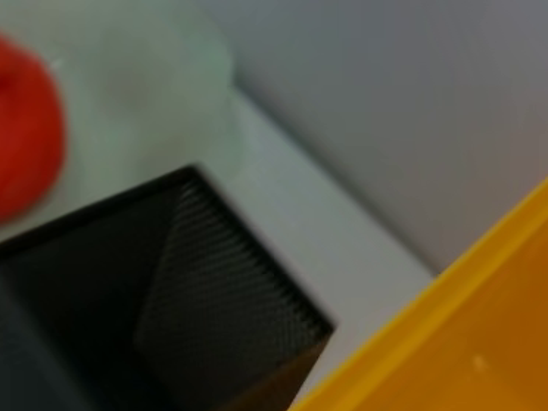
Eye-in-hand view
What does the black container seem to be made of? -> It seems to be made of metal mesh.
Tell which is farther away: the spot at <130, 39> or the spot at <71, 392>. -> spot at <130, 39>
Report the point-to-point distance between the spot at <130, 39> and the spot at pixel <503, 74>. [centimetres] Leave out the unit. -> 17.8
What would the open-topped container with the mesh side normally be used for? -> It would normally be used for holding small items.
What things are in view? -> There is a black mesh container, part of a yellow object, a rounded red object, and something pale and blurry on a white surface.
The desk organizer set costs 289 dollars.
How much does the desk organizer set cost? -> 289 dollars
